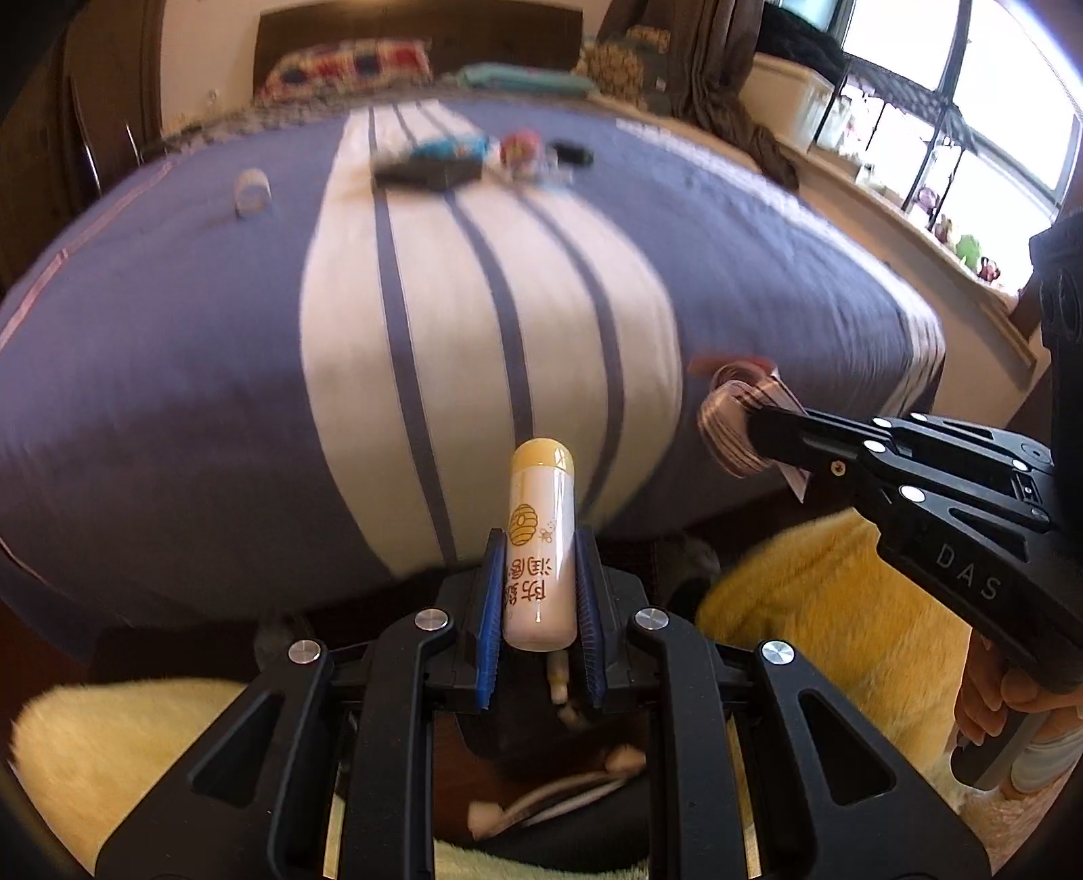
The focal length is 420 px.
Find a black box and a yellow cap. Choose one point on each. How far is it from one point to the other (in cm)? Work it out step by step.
Black box: pixel (427, 172), depth ≈ 26.6 cm
Yellow cap: pixel (543, 456), depth ≈ 12.8 cm
Gap across the image ≈ 22.7 cm
Depth gap = 26.6 - 12.8 = 13.8 cm
Distance = √(gap across the image² + depth gap²) = √(22.7² + 13.8²) = 26.6 cm
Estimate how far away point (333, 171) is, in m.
0.316
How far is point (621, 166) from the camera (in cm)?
41.7
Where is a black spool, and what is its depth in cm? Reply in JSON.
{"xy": [572, 155], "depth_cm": 37.3}
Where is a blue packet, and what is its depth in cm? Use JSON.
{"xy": [450, 146], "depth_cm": 32.5}
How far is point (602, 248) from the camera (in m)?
0.239
